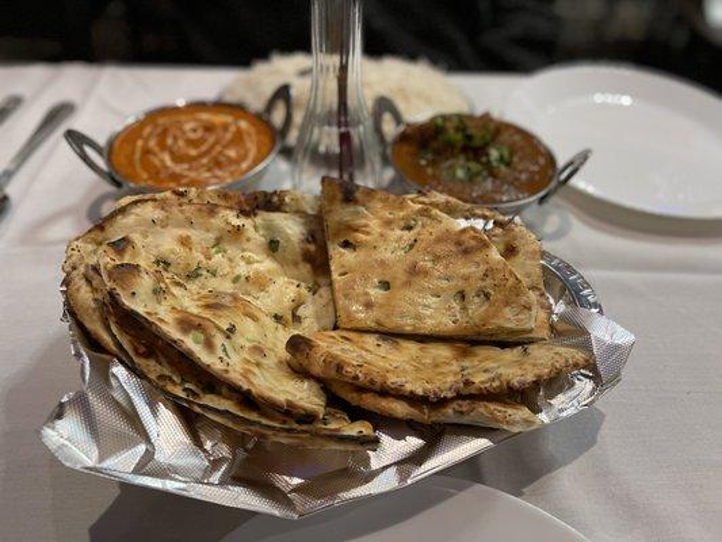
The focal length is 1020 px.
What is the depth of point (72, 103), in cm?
88.6
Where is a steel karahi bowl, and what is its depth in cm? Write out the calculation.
Position in the image: (240, 182)
Opposite edges: (80, 157), (289, 128)
Apparent size = √((289 - 80)² + (157 - 128)²) = 211 px
Real size ≈ 15.4 cm
Depth = focal length × real size / apparent size = 1020 × 15.4 / 211 = 74.4 cm
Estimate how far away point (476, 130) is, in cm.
77.9
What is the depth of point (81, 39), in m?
1.184
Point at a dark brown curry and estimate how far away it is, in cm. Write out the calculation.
Position in the image: (474, 159)
Opposite edges: (392, 148), (554, 170)
Apparent size = √((554 - 392)² + (170 - 148)²) = 163 px
Real size ≈ 12.3 cm
Depth = focal length × real size / apparent size = 1020 × 12.3 / 163 = 77.0 cm
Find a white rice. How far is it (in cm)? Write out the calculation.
Position in the image: (377, 80)
Opposite edges: (230, 83), (466, 96)
Apparent size = √((466 - 230)² + (96 - 83)²) = 236 px
Real size ≈ 20.4 cm
Depth = focal length × real size / apparent size = 1020 × 20.4 / 236 = 88.2 cm
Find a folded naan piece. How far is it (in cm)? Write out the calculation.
Position in the image: (430, 365)
Opposite edges: (291, 357), (587, 365)
Apparent size = √((587 - 291)² + (365 - 357)²) = 296 px
Real size ≈ 16.1 cm
Depth = focal length × real size / apparent size = 1020 × 16.1 / 296 = 55.5 cm
